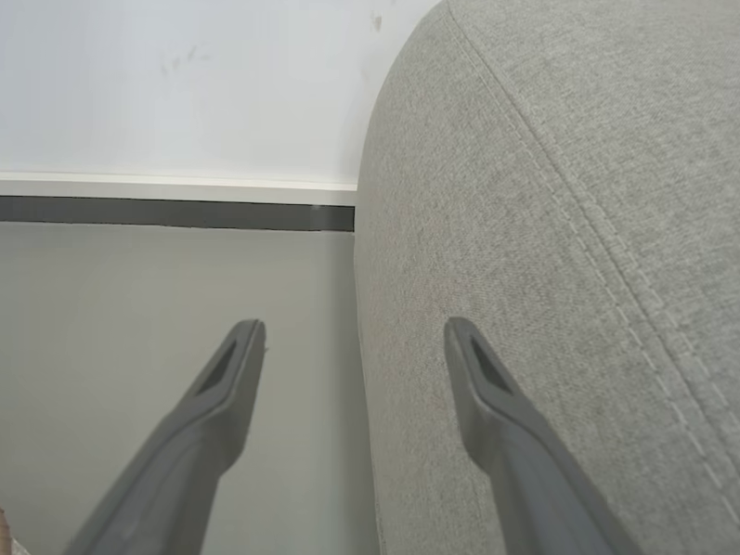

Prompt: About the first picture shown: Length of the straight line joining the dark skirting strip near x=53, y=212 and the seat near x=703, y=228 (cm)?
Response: 64.4

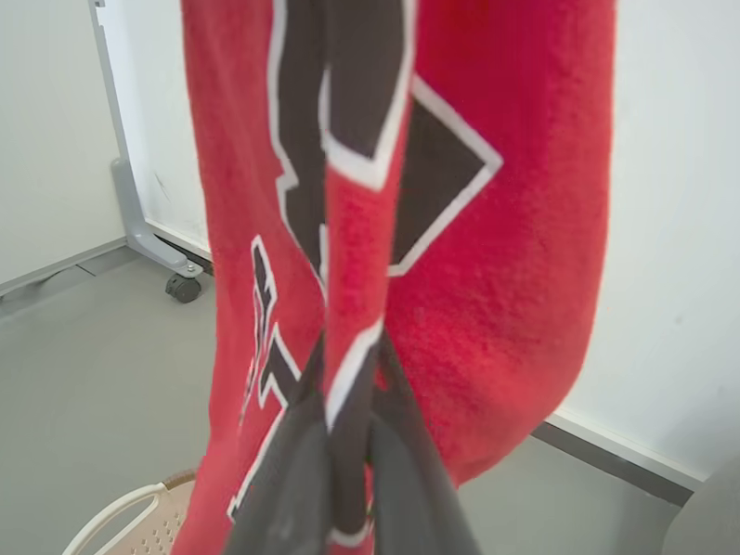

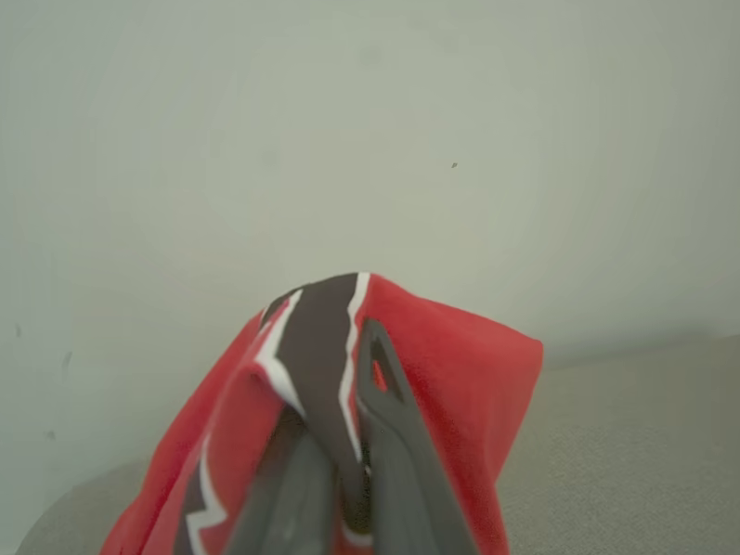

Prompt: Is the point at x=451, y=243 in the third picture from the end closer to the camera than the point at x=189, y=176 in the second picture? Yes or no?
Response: yes

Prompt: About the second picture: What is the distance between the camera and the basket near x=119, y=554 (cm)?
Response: 41.4

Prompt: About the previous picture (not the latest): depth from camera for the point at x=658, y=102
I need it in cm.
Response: 45.5

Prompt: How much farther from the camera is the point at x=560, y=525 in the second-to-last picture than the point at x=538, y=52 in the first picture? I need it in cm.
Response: 38.7

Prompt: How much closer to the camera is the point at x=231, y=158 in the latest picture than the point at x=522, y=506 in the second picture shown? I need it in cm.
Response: 22.7

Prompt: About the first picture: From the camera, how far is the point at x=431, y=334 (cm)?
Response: 17.1

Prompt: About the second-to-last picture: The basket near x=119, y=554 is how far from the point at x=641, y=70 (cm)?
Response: 70.3

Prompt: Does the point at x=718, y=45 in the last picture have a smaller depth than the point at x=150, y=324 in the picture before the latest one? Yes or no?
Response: yes

